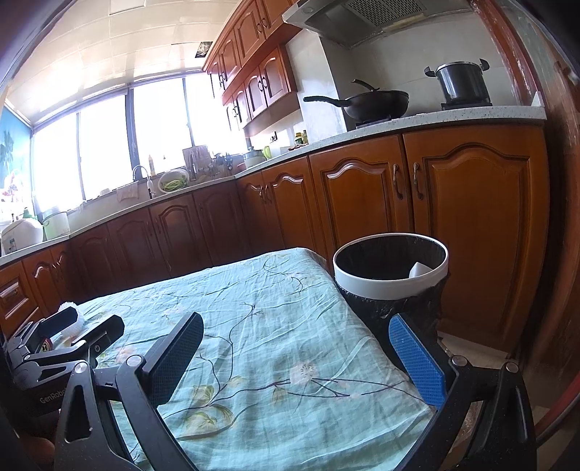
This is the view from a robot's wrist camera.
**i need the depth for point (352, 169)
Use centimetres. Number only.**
75

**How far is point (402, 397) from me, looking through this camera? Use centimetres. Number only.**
14

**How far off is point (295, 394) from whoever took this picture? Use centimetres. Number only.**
17

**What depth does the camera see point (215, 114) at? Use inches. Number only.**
81

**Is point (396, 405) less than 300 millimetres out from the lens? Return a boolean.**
True

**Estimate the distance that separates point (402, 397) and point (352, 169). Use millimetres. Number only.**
749

